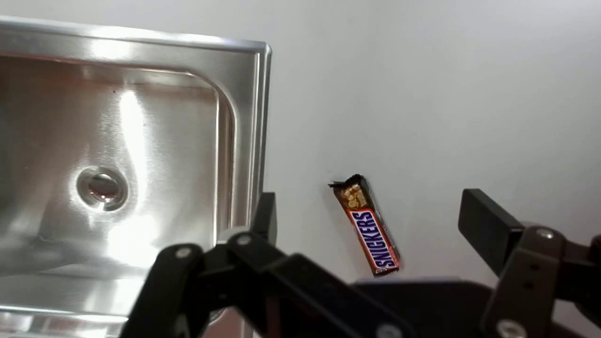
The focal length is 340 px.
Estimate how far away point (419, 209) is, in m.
0.36
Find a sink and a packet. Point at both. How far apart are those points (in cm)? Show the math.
Sink: pixel (247, 141), depth ≈ 34.4 cm
Packet: pixel (368, 225), depth ≈ 34.7 cm
Difference in the image plane ≈ 14.9 cm
Depth difference = 34.7 − 34.4 = 0.3 cm
Straight-line distance = √(difference in the image plane² + depth difference²) = √(14.9² + 0.3²) = 14.9 cm
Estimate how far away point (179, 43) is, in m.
0.32
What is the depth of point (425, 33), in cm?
31.3
